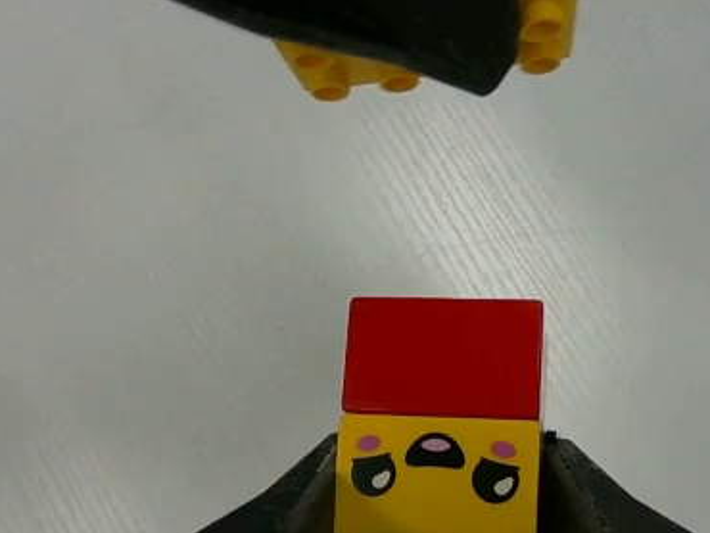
Tell me if the red lego at (425, 357) is wider than 30 mm. True or false?
=> False
Looking at this picture, how long is the red lego at (425, 357)? In millimeters, please. Number only.
=> 31
Checking: how far is the red lego at (425, 357) from my camera right now? In millimeters, please. Number only.
=> 119
